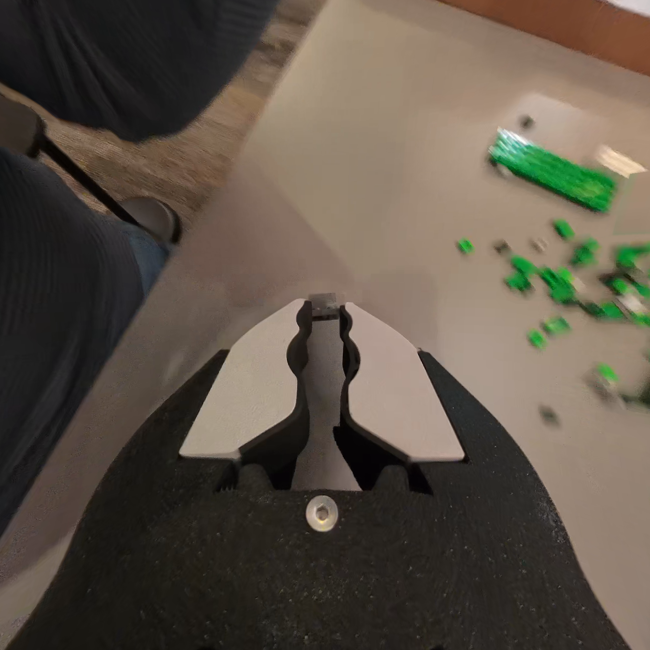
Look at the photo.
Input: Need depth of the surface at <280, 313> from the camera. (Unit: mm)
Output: I'd estimate 113 mm.
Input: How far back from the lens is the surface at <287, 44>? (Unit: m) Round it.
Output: Around 1.13 m.
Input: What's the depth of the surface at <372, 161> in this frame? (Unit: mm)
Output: Around 208 mm.
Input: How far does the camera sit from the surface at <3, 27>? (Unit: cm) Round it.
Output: 11 cm.
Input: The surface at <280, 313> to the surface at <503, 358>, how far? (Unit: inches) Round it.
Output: ~6 in
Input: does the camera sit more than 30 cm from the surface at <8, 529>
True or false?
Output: False
